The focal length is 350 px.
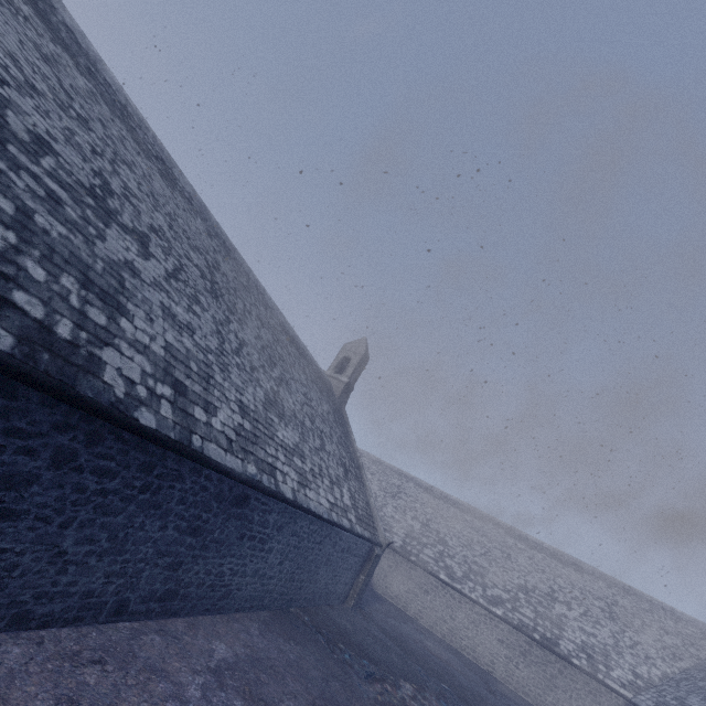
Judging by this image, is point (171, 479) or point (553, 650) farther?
point (553, 650)

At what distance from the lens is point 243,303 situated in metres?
11.7

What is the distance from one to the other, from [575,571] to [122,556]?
31341 mm

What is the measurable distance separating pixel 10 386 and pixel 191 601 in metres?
5.88

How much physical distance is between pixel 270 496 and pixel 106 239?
6.17 meters

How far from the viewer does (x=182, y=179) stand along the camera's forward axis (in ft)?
35.6

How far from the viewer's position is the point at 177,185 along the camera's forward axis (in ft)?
34.7

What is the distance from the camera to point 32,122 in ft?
17.9

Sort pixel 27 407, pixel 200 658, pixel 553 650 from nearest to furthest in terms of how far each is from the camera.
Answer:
pixel 27 407, pixel 200 658, pixel 553 650

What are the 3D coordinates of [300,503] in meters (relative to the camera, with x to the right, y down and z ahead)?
(-1.41, 4.04, 9.47)

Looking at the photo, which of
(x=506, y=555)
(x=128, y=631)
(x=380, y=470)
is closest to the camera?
(x=128, y=631)

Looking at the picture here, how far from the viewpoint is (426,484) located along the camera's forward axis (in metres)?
32.8

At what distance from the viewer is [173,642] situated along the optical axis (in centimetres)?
625

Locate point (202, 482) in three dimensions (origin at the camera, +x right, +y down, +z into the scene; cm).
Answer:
(-279, 240, 654)

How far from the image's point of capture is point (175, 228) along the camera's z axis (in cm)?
905

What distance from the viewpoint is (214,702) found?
5473 millimetres

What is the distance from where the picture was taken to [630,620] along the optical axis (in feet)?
74.5

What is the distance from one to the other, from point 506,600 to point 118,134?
2956 cm

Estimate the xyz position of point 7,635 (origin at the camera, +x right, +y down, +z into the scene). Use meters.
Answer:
(-4.36, 3.57, 4.45)

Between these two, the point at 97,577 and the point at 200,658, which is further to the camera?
the point at 200,658

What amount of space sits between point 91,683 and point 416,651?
50.0 ft

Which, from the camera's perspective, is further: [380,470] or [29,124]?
[380,470]

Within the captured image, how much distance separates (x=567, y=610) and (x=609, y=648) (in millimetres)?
2448
